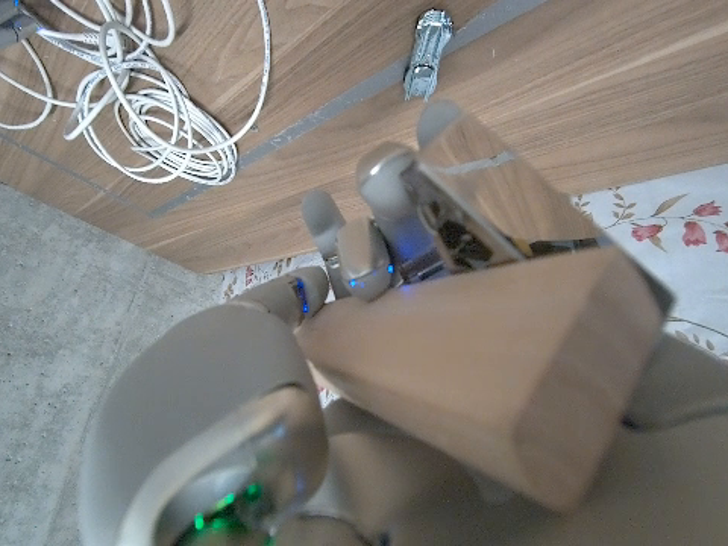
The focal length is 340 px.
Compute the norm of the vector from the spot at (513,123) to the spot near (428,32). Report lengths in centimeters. 14.3
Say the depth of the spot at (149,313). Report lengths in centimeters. 88.0
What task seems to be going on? A robotic hand is holding a wooden block above a table.
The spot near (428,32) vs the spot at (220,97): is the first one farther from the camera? No
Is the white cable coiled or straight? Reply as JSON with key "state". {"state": "coiled"}
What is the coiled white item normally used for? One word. Connecting
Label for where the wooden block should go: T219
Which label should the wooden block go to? T219
